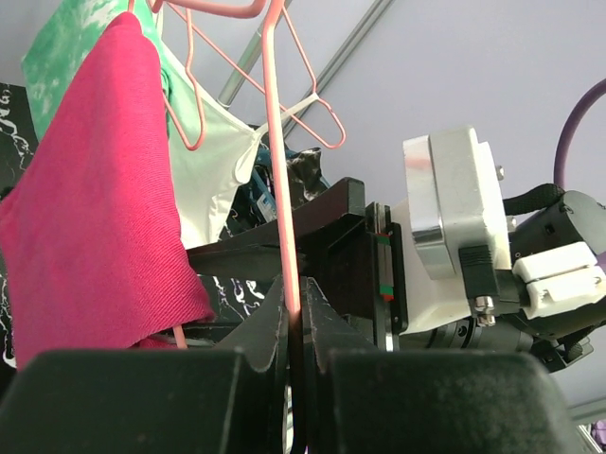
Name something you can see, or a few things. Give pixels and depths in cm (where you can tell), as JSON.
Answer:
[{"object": "wire", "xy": [280, 189]}, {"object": "trousers", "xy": [95, 218], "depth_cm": 20.8}]

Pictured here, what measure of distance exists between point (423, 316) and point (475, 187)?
2.51 inches

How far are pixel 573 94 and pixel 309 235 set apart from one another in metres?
0.82

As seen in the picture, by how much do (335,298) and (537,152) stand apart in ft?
2.62

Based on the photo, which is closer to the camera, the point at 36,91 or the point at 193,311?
the point at 193,311

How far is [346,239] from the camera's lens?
7.05 inches

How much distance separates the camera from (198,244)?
669mm

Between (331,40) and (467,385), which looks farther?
(331,40)

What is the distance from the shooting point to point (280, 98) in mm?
1100

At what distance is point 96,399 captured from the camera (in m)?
0.03

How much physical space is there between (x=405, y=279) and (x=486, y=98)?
83.0 centimetres

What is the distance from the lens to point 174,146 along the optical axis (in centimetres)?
58.6

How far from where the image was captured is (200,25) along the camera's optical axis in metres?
0.77

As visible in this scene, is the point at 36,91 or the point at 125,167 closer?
the point at 125,167

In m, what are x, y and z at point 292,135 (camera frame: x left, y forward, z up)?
(0.040, 1.216, 0.312)

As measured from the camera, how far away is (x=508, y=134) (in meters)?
0.81

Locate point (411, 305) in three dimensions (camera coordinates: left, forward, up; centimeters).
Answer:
(-4.6, 15.7, -3.2)

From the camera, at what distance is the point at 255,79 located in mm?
980
